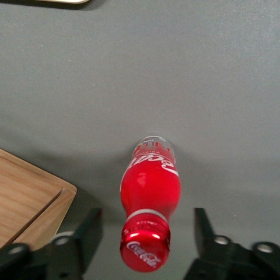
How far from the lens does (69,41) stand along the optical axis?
271 mm

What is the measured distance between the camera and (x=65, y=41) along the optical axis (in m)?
0.271

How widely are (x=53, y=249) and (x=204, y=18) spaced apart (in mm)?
268

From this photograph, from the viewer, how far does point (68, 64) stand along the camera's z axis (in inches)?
10.91

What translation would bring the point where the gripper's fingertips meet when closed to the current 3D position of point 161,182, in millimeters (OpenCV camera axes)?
(13, -21, 16)

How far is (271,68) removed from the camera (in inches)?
10.31

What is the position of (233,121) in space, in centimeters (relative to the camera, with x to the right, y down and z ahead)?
(12.1, -2.4, 28.0)

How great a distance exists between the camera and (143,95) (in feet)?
0.919

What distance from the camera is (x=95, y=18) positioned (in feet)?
0.862

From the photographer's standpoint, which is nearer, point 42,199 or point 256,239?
point 42,199

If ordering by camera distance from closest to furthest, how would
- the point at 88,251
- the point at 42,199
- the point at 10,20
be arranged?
the point at 88,251 → the point at 42,199 → the point at 10,20

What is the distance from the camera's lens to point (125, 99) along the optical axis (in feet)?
0.927

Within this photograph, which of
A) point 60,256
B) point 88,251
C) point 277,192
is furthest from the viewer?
point 277,192

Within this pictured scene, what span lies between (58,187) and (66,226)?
8.4 centimetres

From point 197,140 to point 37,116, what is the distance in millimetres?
206

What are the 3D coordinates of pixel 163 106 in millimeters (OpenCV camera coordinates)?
(30, -42, 282)

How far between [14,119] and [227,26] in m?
0.285

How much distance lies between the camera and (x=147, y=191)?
16.4cm

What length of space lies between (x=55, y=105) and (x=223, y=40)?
8.62 inches

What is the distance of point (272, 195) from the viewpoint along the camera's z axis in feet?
0.987

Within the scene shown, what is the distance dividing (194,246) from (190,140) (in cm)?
16.3

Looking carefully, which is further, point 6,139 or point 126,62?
point 6,139

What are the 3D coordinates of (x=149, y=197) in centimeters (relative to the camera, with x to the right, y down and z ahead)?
(0.7, 4.1, 16.0)

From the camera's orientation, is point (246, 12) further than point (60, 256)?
Yes

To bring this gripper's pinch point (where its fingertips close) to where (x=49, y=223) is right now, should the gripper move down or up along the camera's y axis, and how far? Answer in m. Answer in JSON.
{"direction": "down", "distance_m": 0.029}

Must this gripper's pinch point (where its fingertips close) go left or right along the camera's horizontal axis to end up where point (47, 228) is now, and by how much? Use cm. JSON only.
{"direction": "left", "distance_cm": 9.4}

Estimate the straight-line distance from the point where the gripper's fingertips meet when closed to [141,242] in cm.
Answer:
3.3
